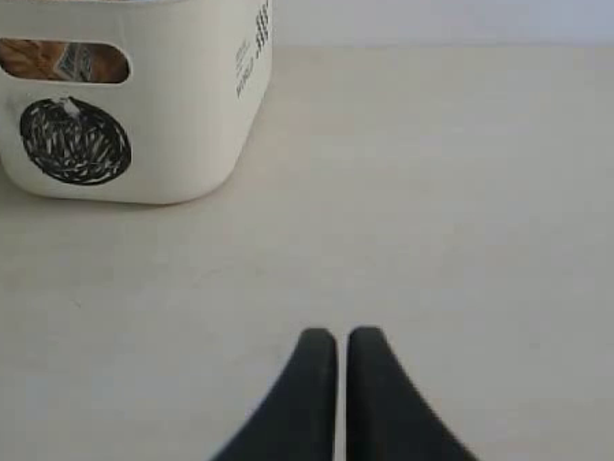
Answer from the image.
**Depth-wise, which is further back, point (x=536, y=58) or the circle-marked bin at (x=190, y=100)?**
point (x=536, y=58)

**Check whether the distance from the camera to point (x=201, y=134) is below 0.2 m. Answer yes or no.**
no

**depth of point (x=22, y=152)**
43.9 cm

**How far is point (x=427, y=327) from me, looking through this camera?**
36.3 cm

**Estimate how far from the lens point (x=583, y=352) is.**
34.6 cm

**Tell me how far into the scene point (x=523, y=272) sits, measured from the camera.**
39.5 cm

